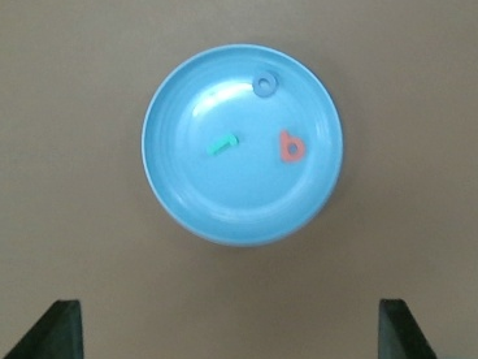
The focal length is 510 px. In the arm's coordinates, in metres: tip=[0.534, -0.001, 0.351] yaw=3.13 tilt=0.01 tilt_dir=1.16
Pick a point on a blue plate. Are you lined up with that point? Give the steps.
Blue plate: at (201, 194)
Going straight down, the gripper lands at: (255, 148)
Gap right in the image: about -0.054 m
Gap up in the image: about -0.046 m
Image right, in the arm's axes = (cos(yaw), sin(yaw)) = (cos(3.13), sin(3.13)) = (-1.000, 0.012)
Image up, in the arm's axes = (-sin(yaw), cos(yaw)) = (-0.012, -1.000)
Move = gap right * image right + gap up * image up = -0.054 * (-1.000, 0.012) + (-0.046) * (-0.012, -1.000) = (0.055, 0.045) m
Target = tip + move = (0.534, -0.001) + (0.055, 0.045) = (0.589, 0.044) m
Distance to move = sqrt(0.055^2 + 0.045^2) = 0.071 m
Lined up (within 0.02 m)? 0.071 >= 0.02, so no
